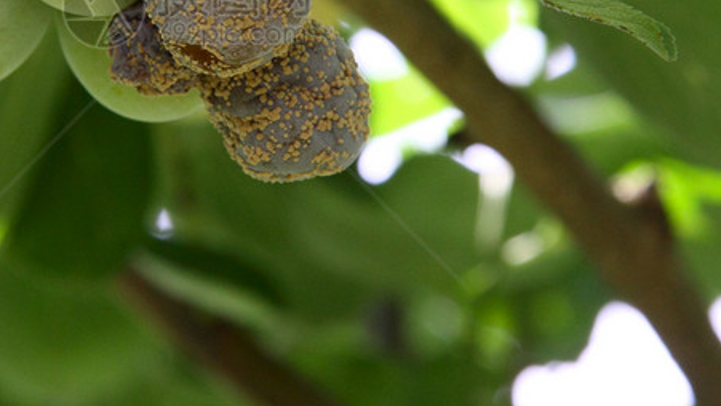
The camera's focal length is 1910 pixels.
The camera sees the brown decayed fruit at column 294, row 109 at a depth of 30 centimeters.
